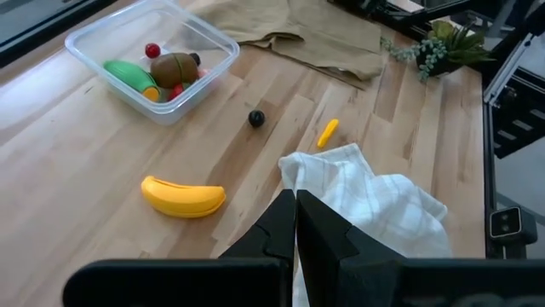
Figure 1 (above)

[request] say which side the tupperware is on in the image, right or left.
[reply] Left.
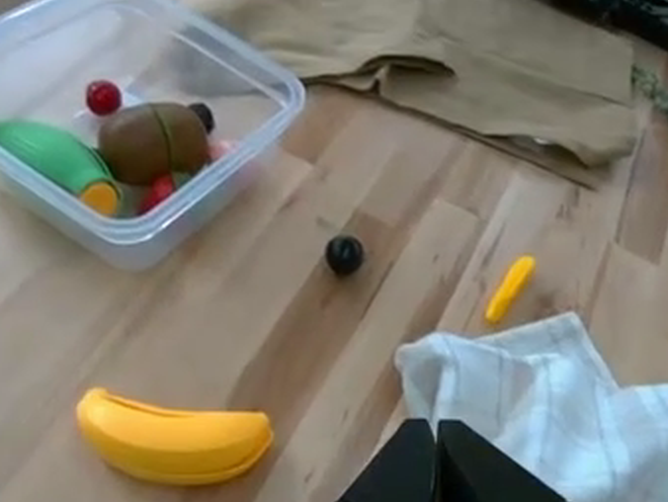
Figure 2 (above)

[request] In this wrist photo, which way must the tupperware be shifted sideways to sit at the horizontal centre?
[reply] Right.
